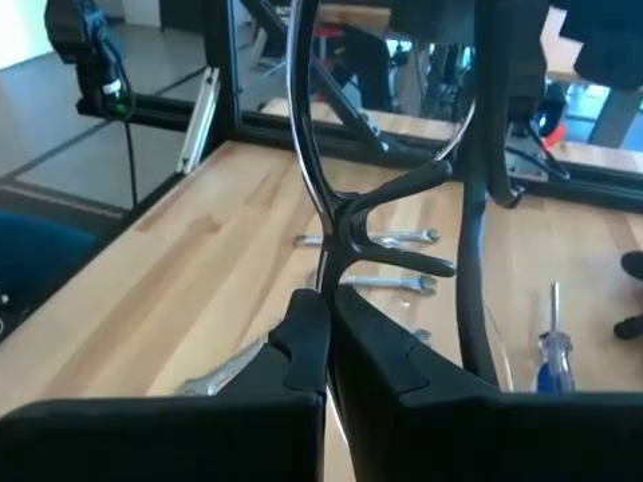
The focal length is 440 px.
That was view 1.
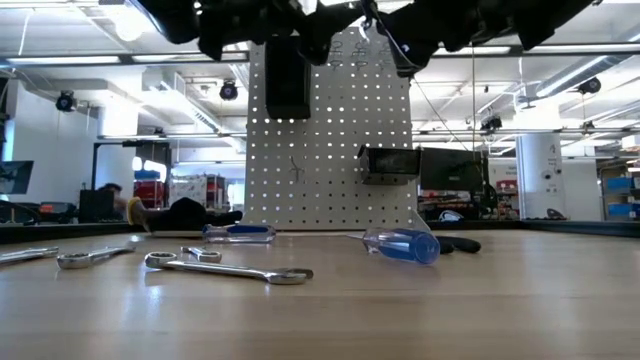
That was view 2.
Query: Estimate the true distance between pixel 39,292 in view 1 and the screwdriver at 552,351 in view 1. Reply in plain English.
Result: Straight-line distance, pixel 39,292 in view 1 to the screwdriver at 552,351 in view 1: 44.5 cm.
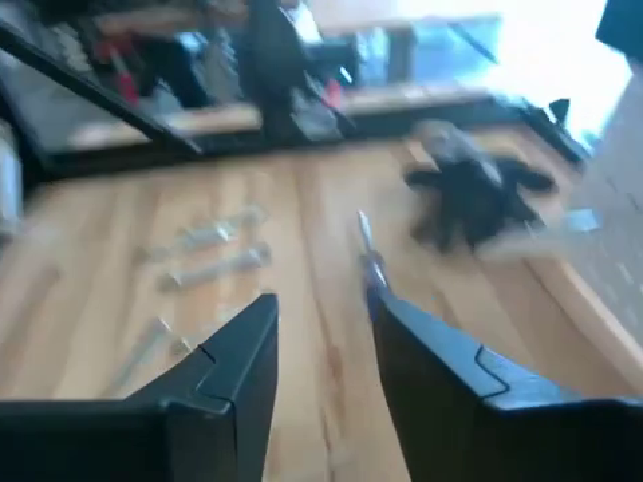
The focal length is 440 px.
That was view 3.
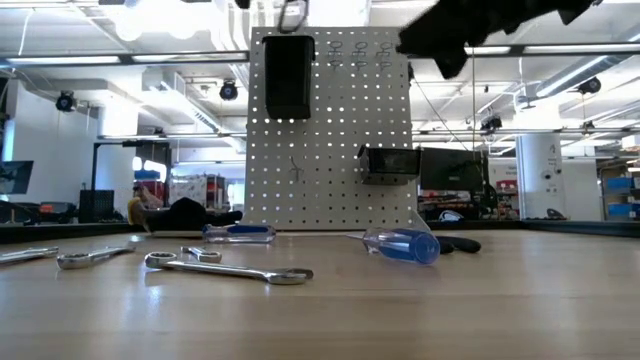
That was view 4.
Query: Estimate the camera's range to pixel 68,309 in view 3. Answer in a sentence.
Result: From where the picture was taken, pixel 68,309 in view 3 is about 43.3 cm away.
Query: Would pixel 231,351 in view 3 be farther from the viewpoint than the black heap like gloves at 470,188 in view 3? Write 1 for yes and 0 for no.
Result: 0
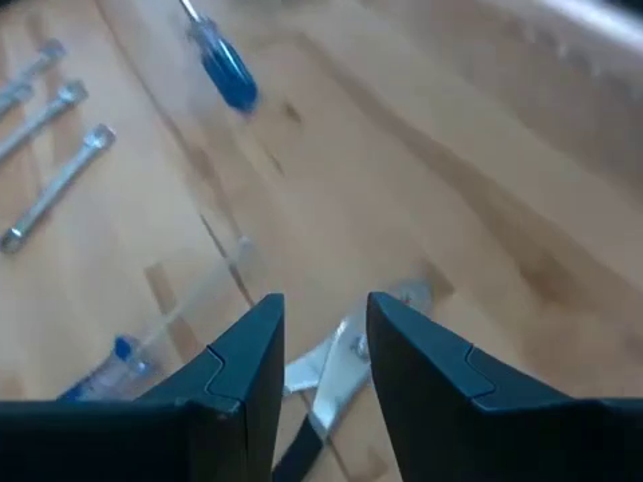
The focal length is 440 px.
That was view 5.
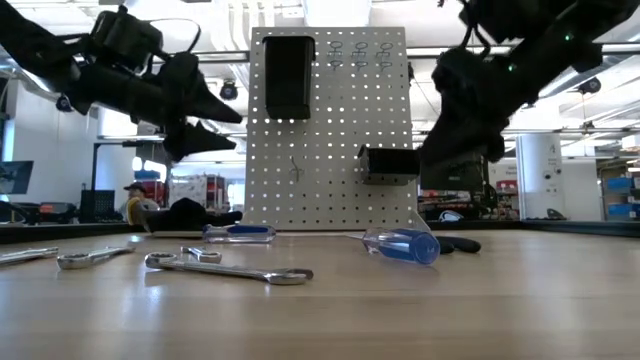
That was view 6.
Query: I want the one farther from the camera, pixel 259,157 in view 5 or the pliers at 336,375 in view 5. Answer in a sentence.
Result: Of pixel 259,157 in view 5 and the pliers at 336,375 in view 5, the one farther from the camera is pixel 259,157 in view 5.
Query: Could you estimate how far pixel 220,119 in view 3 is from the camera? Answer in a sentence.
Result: The range from the camera to pixel 220,119 in view 3 is 71.3 cm.
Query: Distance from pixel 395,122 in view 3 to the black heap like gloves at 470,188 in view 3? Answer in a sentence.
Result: The segment joining the black heap like gloves at 470,188 in view 3 and pixel 395,122 in view 3 has a length of 20.7 cm.
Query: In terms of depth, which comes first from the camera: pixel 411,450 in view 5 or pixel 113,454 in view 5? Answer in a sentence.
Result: Between pixel 411,450 in view 5 and pixel 113,454 in view 5, the lens is nearest to pixel 113,454 in view 5.
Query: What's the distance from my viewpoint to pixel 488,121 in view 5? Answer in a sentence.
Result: The camera sees pixel 488,121 in view 5 at a depth of 24.8 cm.
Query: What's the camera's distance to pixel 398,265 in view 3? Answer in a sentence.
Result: Relative to the camera, pixel 398,265 in view 3 sits at a depth of 45.3 cm.
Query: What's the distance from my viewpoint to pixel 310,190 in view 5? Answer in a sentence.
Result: Relative to the camera, pixel 310,190 in view 5 sits at a depth of 25.2 cm.
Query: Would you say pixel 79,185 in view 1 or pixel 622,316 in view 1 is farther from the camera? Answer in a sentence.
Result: When pixel 79,185 in view 1 and pixel 622,316 in view 1 are compared by camera distance, the farther is pixel 79,185 in view 1.
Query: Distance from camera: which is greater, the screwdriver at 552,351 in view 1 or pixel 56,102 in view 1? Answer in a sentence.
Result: Measured from the camera, the farther of the screwdriver at 552,351 in view 1 and pixel 56,102 in view 1 is pixel 56,102 in view 1.
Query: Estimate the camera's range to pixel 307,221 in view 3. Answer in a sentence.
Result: Measured from the camera, pixel 307,221 in view 3 is 51.8 cm away.
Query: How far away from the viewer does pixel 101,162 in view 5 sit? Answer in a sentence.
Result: Seen from the camera, pixel 101,162 in view 5 lies at a depth of 30.1 cm.
